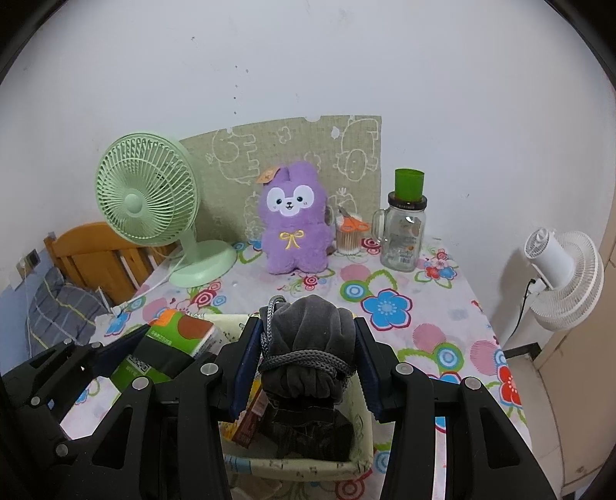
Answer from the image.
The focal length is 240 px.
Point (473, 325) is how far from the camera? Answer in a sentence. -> That's 29.9cm.
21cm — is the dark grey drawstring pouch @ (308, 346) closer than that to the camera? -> Yes.
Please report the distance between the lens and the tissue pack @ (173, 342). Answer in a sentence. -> I'd say 11.8cm.
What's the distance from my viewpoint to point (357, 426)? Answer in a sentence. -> It's 14.2cm away.
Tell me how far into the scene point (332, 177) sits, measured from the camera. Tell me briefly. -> About 48.5cm from the camera.
